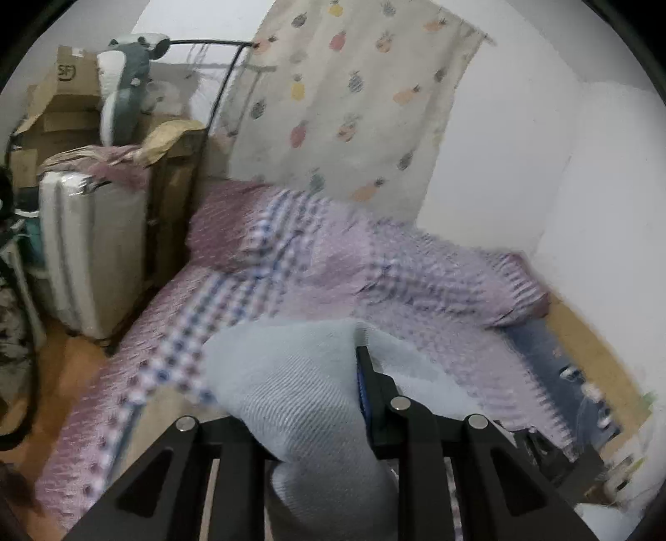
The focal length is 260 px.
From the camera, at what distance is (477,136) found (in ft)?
3.684

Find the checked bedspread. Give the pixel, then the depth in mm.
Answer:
(333, 266), 932 mm

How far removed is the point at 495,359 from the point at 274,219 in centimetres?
114.7

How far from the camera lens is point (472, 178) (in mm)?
1255

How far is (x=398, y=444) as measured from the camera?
0.067m

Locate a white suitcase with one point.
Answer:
(83, 250)

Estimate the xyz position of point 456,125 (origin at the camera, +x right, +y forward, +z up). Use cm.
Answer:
(71.6, 109.8, 91.2)

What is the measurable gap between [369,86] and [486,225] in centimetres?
110.6

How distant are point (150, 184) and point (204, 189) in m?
0.321

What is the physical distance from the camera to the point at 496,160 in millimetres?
1192

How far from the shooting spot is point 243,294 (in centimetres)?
76.7

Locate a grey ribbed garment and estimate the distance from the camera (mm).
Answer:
(300, 391), 72 mm

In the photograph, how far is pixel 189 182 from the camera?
101.3cm

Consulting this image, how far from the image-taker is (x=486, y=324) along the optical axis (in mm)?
1170

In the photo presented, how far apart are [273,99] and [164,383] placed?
1283mm

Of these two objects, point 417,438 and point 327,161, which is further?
point 327,161

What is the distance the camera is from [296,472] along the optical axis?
6.1cm

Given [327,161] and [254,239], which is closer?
[254,239]

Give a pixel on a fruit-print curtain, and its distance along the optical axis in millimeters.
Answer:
(366, 92), 1014 millimeters

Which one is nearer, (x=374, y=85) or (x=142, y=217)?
(x=142, y=217)

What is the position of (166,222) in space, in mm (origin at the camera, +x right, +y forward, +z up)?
(-772, 1011, 305)
